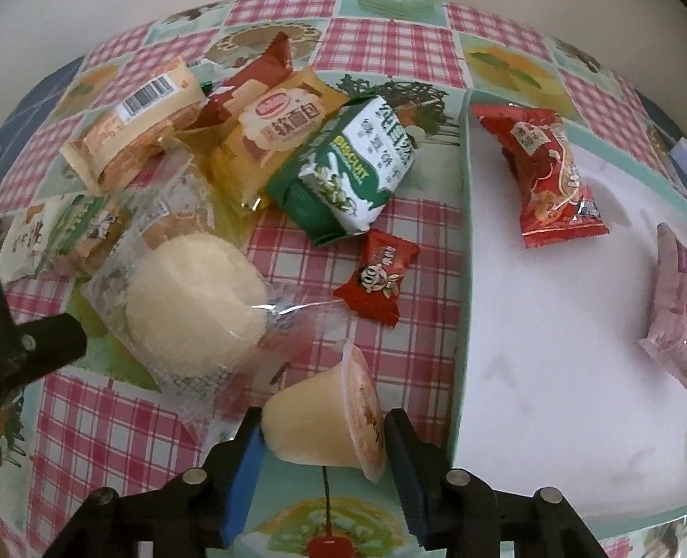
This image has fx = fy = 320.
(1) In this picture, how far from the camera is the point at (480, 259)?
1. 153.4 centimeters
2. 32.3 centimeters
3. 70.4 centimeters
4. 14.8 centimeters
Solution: 4.
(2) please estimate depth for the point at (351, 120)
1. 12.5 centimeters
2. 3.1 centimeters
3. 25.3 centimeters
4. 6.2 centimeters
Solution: 1.
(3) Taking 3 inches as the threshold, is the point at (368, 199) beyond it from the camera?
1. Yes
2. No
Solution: 1.
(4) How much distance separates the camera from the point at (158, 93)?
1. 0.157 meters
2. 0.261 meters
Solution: 1.
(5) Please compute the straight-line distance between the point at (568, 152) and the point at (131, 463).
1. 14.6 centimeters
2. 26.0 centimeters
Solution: 2.
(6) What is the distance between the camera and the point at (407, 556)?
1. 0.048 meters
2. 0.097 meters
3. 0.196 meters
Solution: 2.
